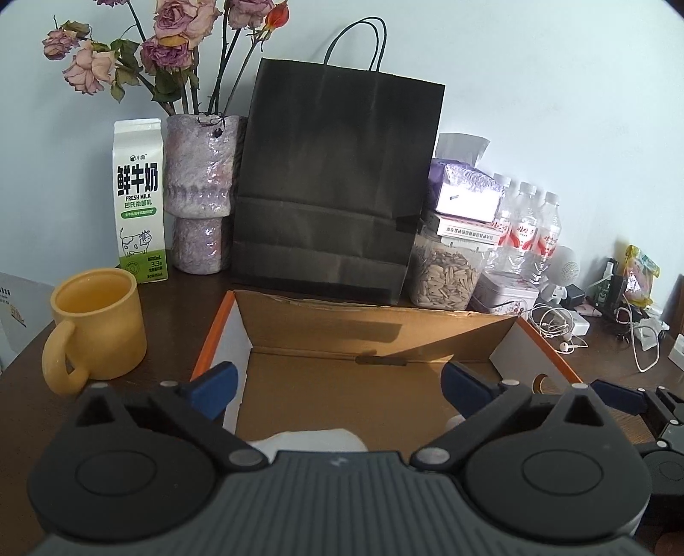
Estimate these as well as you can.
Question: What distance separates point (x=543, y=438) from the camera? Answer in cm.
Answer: Approximately 5.7 centimetres.

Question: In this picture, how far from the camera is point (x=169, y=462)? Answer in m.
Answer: Estimated at 0.051 metres.

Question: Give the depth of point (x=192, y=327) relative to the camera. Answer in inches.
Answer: It's roughly 13.5 inches from the lens.

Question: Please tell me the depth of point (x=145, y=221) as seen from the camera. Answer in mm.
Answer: 369 millimetres.

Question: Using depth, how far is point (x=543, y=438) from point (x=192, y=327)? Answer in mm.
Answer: They're about 360 millimetres apart.

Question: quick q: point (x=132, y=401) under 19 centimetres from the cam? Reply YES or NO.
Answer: YES

